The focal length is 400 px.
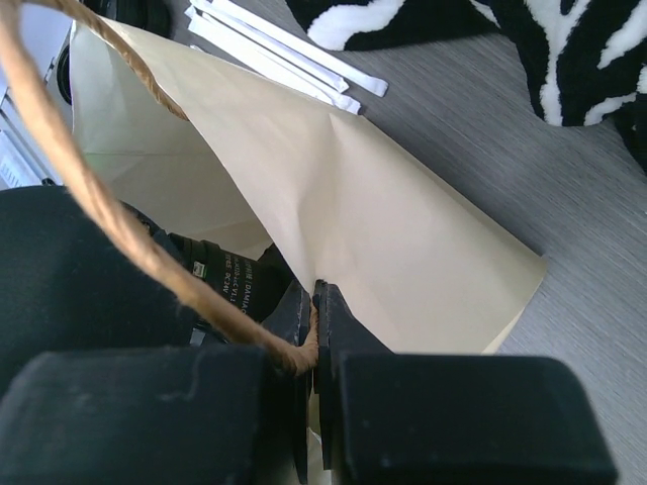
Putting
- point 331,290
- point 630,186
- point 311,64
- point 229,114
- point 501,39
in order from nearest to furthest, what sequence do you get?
point 331,290, point 229,114, point 630,186, point 501,39, point 311,64

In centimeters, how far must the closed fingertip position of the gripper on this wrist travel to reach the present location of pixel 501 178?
25.7

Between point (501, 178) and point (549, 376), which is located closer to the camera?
point (549, 376)

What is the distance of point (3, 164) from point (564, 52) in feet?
2.642

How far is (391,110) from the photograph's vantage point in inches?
14.80

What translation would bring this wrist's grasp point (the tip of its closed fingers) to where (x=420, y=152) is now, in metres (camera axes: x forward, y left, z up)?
(0.219, -0.091, 0.102)

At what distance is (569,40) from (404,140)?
0.535 ft

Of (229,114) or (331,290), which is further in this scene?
(229,114)

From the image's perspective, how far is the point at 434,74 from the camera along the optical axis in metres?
0.357

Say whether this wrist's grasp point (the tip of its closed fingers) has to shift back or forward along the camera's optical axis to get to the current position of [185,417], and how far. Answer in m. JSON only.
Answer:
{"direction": "back", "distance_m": 0.117}

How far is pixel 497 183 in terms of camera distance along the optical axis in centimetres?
34.2

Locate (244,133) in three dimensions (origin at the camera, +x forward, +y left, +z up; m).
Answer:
(0.154, 0.032, 0.042)

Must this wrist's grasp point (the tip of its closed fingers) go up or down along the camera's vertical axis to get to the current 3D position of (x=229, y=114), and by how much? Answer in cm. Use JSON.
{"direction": "up", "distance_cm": 6.8}

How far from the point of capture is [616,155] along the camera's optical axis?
0.304m

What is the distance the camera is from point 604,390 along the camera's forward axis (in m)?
0.032

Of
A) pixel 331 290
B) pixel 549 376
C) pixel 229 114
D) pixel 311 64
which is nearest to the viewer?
pixel 549 376

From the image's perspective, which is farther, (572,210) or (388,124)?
(388,124)

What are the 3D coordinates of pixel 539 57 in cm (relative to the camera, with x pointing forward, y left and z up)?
(26.3, -14.4, 12.4)

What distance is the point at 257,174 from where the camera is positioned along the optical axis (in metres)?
0.147

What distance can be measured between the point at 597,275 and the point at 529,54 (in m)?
0.181

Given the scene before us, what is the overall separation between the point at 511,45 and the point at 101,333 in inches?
14.37

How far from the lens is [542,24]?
241mm

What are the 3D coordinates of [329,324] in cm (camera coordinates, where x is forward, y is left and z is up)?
(9.6, -0.1, -2.0)

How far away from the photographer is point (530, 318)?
340 millimetres

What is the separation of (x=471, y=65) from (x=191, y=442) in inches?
14.96

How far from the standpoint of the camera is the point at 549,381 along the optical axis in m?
0.033

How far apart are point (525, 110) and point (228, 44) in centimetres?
32.0
